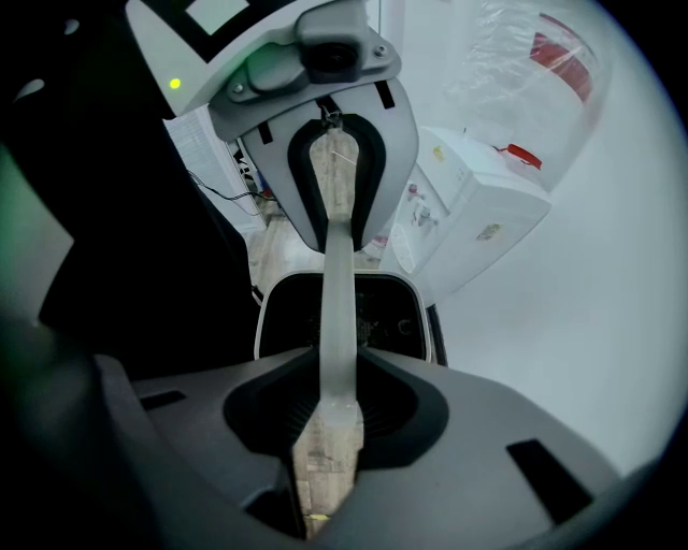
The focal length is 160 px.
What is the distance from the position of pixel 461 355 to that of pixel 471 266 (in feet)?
1.456

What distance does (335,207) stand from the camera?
4.576 ft

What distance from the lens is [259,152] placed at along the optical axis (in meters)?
0.077

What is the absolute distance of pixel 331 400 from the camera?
0.300 ft

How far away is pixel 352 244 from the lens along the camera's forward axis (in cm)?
12.8

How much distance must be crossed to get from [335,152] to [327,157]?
0.685 feet

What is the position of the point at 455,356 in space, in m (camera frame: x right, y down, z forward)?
(0.550, 0.415, 0.656)

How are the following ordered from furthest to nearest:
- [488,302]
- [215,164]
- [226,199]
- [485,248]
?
[226,199] > [215,164] > [488,302] > [485,248]

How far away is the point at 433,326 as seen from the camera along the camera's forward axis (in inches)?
34.18

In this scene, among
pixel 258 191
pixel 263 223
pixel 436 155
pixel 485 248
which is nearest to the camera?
pixel 436 155

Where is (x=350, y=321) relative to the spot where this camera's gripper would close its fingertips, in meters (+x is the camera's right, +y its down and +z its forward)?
(0.012, -0.019, 0.001)

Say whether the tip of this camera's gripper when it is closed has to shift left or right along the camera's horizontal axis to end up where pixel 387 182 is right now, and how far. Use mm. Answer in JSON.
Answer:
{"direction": "right", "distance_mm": 35}

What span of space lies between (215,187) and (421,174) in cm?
128.5

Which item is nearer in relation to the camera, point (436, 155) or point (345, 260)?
point (345, 260)

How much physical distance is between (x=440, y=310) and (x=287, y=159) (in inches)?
38.48

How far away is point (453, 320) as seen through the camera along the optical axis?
0.699 meters

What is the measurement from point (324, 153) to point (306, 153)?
2476 millimetres

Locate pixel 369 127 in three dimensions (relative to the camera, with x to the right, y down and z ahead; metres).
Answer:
(0.014, -0.079, 0.071)

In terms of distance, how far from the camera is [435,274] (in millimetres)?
515

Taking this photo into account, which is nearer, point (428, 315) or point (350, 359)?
point (350, 359)

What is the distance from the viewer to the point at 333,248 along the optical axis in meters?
0.128

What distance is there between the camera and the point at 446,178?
286 mm

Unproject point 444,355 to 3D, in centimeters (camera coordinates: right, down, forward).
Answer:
(54.6, 45.0, 74.1)

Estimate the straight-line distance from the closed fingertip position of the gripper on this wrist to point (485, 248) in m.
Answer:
0.501

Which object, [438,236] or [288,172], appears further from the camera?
[438,236]

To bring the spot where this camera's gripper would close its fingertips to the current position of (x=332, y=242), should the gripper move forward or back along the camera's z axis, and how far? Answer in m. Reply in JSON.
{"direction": "forward", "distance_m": 0.020}

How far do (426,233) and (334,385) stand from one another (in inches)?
18.37
